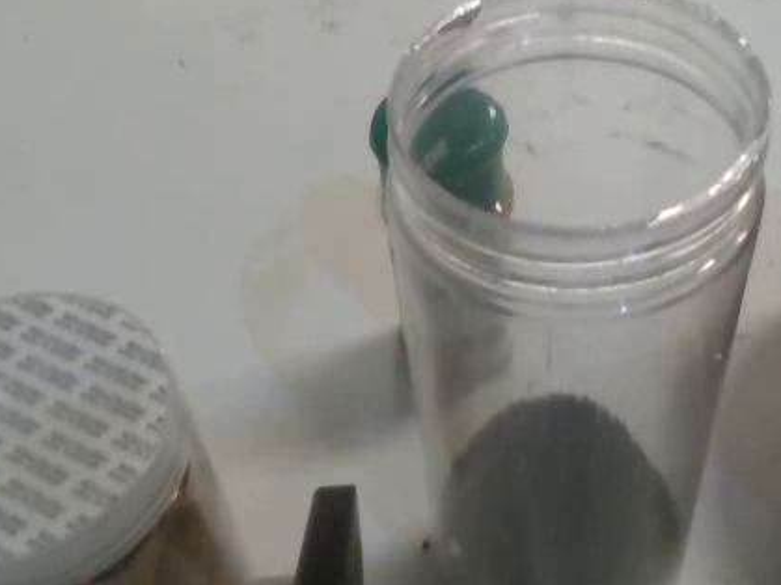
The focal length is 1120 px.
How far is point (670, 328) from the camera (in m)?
0.184
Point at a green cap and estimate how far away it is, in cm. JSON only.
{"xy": [457, 146], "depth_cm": 20.7}
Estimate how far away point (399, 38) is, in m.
0.466
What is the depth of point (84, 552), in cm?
21.0
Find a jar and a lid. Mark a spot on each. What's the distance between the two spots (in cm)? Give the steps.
Jar: at (565, 459), depth ≈ 21.2 cm
Lid: at (17, 453), depth ≈ 21.7 cm
Difference in the image plane ≈ 10.4 cm
Depth difference = 21.7 - 21.2 = 0.5 cm
Straight-line distance = √(difference in the image plane² + depth difference²) = √(10.4² + 0.5²) = 10.4 cm
